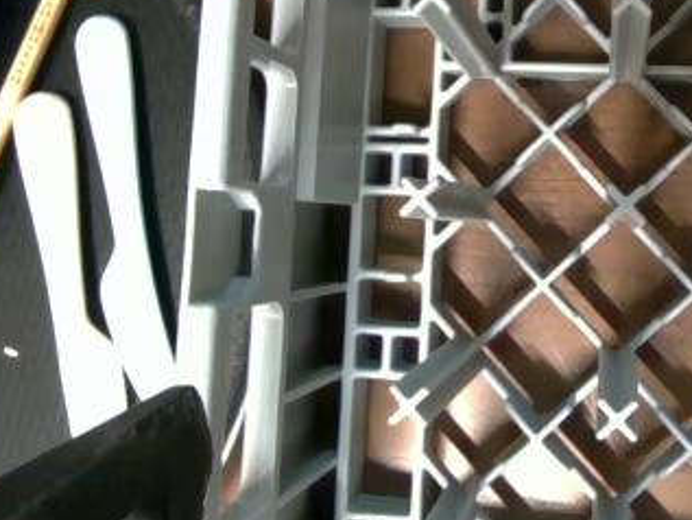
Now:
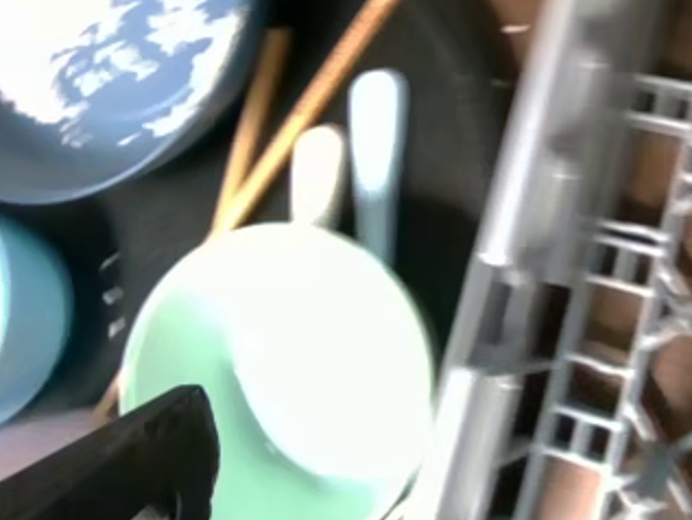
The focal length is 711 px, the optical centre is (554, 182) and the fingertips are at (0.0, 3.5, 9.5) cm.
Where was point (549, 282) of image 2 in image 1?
[309, 201]
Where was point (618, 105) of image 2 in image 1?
[359, 4]
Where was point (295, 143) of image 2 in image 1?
[14, 115]
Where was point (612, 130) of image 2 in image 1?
[358, 31]
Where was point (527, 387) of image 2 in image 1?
[318, 314]
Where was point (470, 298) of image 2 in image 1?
[195, 231]
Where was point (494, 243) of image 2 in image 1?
[204, 163]
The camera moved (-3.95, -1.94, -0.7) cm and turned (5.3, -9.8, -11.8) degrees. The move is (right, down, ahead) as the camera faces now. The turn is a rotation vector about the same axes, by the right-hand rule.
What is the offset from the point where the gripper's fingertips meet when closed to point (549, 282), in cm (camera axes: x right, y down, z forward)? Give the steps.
In image 1: (309, 201)
Lens distortion: small
Without the rotation = (309, 201) rotated by (-5.3, 9.8, 11.8) degrees = (432, 228)
Disparity in x = 432 - 549 = -117 px
Pixels from centre = 432 - 554 = -122 px
Depth = (focal length * move right - pixels from centre * move ahead) / disparity = (711 * (-3.95) - (-122) * (-0.7)) / (-117) = (-2808.45 - 85.4) / (-117) = -2893.85 / (-117) = 24.7 cm
Right of the camera = (x - centre x) * depth / focal length = (549 - 554) * 24.7 / 711 = -0.2 cm
Down from the camera = (y - centre y) * depth / focal length = (282 - 182) * 24.7 / 711 = 3.5 cm
Offset = (right, down, depth) - fingertips = (-0.2, 3.5, 24.7) - (0.0, 3.5, 9.5) = (-0.2, 0.0, 15.2) cm
Between the fingers? no
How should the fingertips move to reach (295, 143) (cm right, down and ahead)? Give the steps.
In image 1: (14, 115)
Lens distortion: small
Without the rotation = (14, 115) rotated by (-5.3, 9.8, 11.8) degrees = (204, 99)
Disparity in x = 204 - 295 = -91 px
Pixels from centre = 204 - 554 = -350 px
Depth = (focal length * move right - pixels from centre * move ahead) / disparity = (711 * (-3.95) - (-350) * (-0.7)) / (-91) = (-2808.45 - 245) / (-91) = -3053.45 / (-91) = 33.6 cm
Right of the camera = (x - centre x) * depth / focal length = (295 - 554) * 33.6 / 711 = -12.2 cm
Down from the camera = (y - centre y) * depth / focal length = (143 - 182) * 33.6 / 711 = -1.8 cm
Offset = (right, down, depth) - fingertips = (-12.2, -1.8, 33.6) - (0.0, 3.5, 9.5) = (-12.2, -5.3, 24.1) cm
Between the fingers? no
